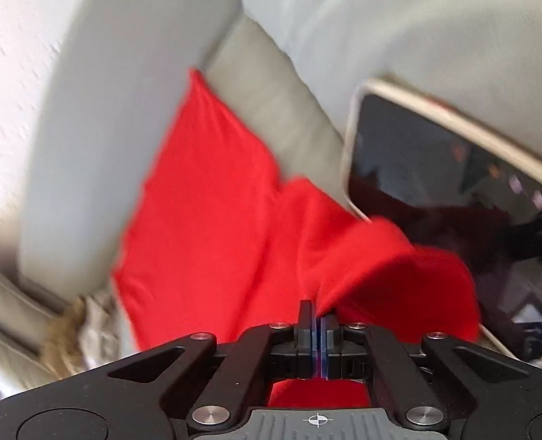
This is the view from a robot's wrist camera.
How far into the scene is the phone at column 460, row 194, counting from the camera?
The estimated depth of the phone at column 460, row 194 from the camera is 142 mm.
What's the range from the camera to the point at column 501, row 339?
The camera is separated from the point at column 501, row 339 by 129 mm.
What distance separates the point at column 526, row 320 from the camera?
The picture puts the point at column 526, row 320 at a depth of 116 mm.
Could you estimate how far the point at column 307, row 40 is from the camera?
The z-distance from the camera to the point at column 307, row 40 is 254 mm.
